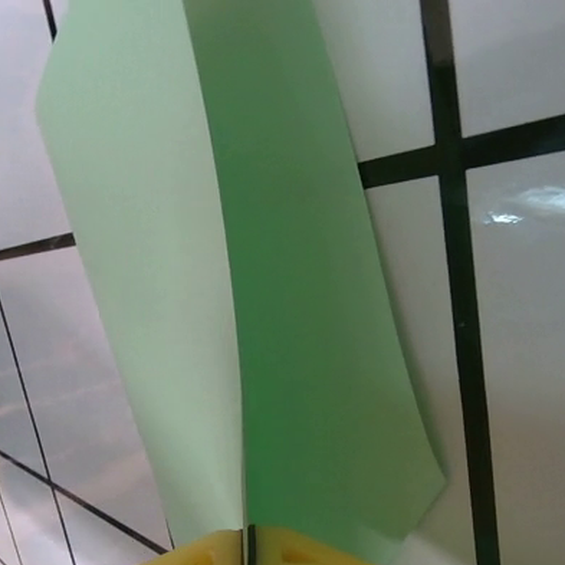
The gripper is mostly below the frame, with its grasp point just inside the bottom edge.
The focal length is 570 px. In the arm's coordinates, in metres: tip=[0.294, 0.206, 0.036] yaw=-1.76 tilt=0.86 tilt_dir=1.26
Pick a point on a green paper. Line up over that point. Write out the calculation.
Green paper: at (242, 226)
Spot straight below the gripper: (330, 509)
Error right in the picture ≈ -0.023 m
Error up in the picture ≈ 0.050 m
Picture right, in the arm's axes = (cos(yaw), sin(yaw)) = (cos(-1.76), sin(-1.76)) = (-0.188, -0.982)
Picture up, in the arm's axes = (-sin(yaw), cos(yaw)) = (0.982, -0.188)
Move = error right × picture right + error up × picture up = -0.023 × (-0.188, -0.982) + 0.050 × (0.982, -0.188) = (0.053, 0.013) m
Target = tip + move = (0.294, 0.206) + (0.053, 0.013) = (0.347, 0.219) m
Length of the move = √(0.053² + 0.013²) = 0.055 m
Lined up before moving (within 0.02 m)? 0.055 ≥ 0.02, so no
